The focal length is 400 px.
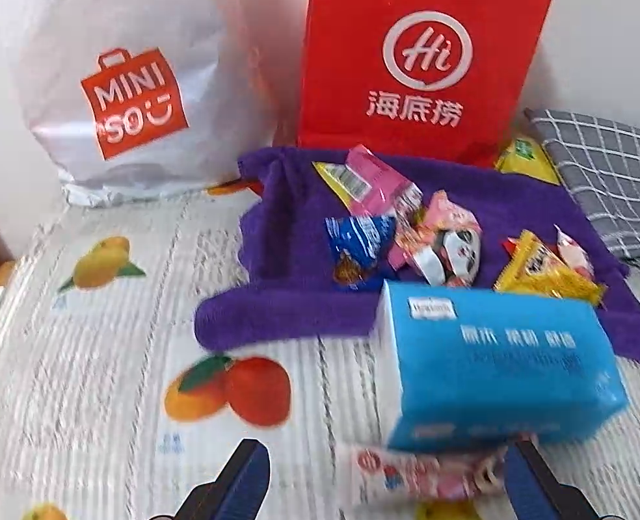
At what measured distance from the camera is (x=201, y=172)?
0.388m

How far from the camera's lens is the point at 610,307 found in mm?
289

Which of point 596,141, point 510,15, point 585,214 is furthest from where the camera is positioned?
point 596,141

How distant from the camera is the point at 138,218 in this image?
37.0 cm

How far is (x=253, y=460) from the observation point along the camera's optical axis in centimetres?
9.7

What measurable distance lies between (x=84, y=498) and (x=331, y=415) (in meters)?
0.167

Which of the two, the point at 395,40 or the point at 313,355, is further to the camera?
the point at 395,40

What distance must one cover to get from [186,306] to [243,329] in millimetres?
62

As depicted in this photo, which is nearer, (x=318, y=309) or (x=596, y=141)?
(x=318, y=309)

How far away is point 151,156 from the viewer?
0.349m

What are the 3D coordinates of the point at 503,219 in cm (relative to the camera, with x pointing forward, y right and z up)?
(39.6, 19.2, 5.0)

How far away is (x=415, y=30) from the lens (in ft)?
1.056

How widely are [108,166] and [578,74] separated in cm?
58.4

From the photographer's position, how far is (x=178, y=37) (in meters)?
0.279

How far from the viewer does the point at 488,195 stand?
41.6 centimetres

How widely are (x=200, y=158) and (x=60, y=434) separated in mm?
268

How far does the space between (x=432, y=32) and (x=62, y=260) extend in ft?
1.300

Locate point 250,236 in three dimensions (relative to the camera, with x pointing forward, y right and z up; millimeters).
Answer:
(305, -54, 19)

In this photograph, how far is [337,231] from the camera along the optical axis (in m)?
0.297

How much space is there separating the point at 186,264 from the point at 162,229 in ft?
0.200

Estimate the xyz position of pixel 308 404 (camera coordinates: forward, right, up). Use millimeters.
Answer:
(235, -8, -88)

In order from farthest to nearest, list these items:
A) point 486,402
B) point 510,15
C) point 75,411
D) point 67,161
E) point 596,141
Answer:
1. point 596,141
2. point 67,161
3. point 510,15
4. point 75,411
5. point 486,402

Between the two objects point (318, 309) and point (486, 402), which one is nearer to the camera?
point (486, 402)
